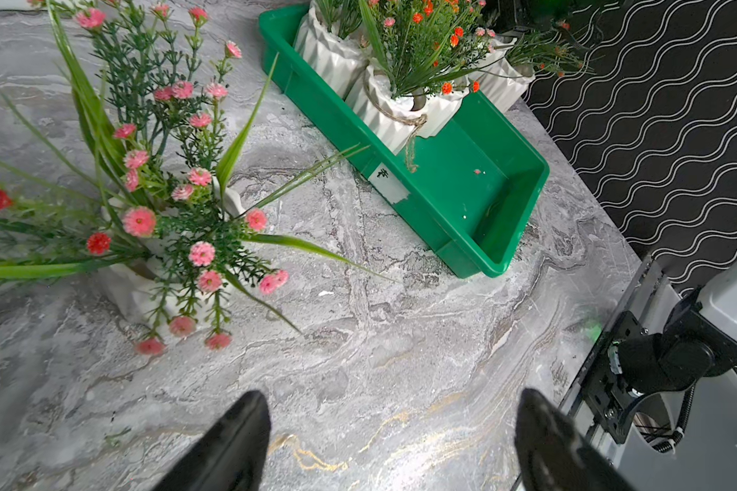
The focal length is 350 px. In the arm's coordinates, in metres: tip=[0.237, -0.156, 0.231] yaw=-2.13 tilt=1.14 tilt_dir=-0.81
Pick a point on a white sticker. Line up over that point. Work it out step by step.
White sticker: at (389, 182)
Going straight down, the gripper lands at: (248, 452)
Gap right in the image ≈ 0.092 m
Gap up in the image ≈ 0.244 m
Image right, in the arm's axes = (cos(yaw), sin(yaw)) = (cos(-2.13), sin(-2.13)) = (-0.531, -0.848)
Image up, in the arm's axes = (-sin(yaw), cos(yaw)) = (0.848, -0.531)
Move = gap right * image right + gap up * image up = 0.092 * (-0.531, -0.848) + 0.244 * (0.848, -0.531) = (0.158, -0.208) m
Target = tip + move = (0.237, -0.156) + (0.158, -0.208) = (0.395, -0.364) m
Distance to move = sqrt(0.158^2 + (-0.208)^2) = 0.261 m
Already lined up (within 0.02 m)? 0.261 >= 0.02, so no
